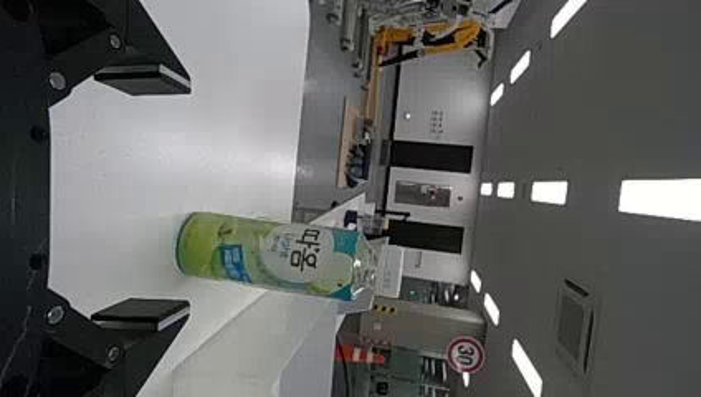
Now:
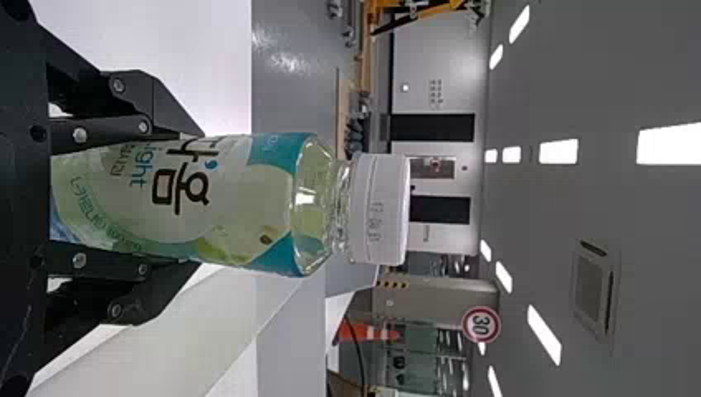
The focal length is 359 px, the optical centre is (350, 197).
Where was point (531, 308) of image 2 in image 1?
[516, 342]
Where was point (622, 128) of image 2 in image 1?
[608, 175]
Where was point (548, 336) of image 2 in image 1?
[530, 371]
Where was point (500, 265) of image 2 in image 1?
[488, 297]
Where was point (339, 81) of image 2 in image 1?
[345, 109]
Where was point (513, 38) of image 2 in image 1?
[514, 79]
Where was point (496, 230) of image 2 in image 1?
[487, 262]
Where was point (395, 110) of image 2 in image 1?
[397, 136]
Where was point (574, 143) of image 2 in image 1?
[564, 184]
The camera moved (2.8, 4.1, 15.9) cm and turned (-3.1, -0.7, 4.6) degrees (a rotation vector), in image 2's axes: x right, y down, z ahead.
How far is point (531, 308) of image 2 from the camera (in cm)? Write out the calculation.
Same point in image 1: (516, 342)
Lens distortion: small
With the camera's turn undone = (516, 342) rotated by (3.1, 0.7, -4.6) degrees = (528, 307)
Shift in x = 528 − 531 = -3 px, too small to triangulate
Estimated depth ≈ 540.3 cm
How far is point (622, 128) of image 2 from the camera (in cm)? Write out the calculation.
Same point in image 1: (608, 175)
Lens distortion: small
With the camera's turn undone = (608, 175) rotated by (3.1, 0.7, -4.6) degrees = (613, 134)
Shift in x = 613 − 622 = -9 px, too small to triangulate
Estimated depth ≈ 319.1 cm
